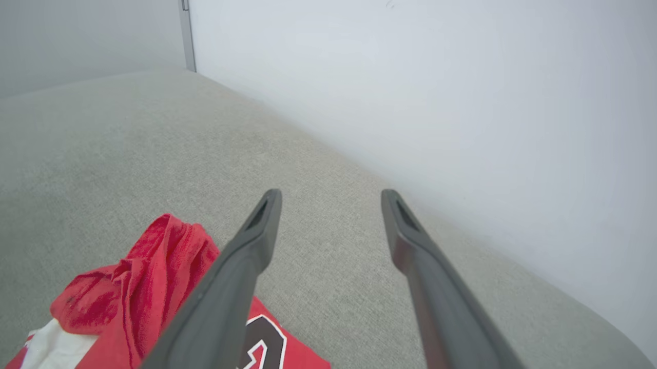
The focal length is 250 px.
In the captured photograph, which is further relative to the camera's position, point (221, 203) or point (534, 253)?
point (534, 253)

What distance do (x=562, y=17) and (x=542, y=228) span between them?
1.207ft

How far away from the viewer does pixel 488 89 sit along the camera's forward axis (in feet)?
1.45

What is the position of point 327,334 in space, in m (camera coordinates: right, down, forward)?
(0.000, 0.151, 0.243)

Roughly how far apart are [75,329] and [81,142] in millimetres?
298

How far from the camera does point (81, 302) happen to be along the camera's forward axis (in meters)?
0.19

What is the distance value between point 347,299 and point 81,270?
273 millimetres

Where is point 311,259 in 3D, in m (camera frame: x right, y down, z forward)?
(-0.018, 0.094, 0.298)

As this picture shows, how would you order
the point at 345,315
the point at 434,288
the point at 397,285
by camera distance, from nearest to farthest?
1. the point at 434,288
2. the point at 345,315
3. the point at 397,285

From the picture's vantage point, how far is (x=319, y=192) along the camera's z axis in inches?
15.40

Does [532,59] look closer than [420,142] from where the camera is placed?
Yes

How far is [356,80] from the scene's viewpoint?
1.891 feet

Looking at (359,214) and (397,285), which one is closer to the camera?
(397,285)

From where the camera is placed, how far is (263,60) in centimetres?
71.9

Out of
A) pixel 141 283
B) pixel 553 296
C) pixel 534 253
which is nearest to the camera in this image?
pixel 141 283

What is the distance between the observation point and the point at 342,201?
0.39 metres

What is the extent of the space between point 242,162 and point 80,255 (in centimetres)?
22.0

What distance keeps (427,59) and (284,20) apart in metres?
0.37

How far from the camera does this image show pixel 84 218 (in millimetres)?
281

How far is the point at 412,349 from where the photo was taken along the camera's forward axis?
0.820 ft

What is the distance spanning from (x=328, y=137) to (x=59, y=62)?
72.7 cm

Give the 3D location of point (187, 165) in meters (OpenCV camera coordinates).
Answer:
(-0.204, -0.021, 0.368)

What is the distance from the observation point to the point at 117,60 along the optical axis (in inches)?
28.59
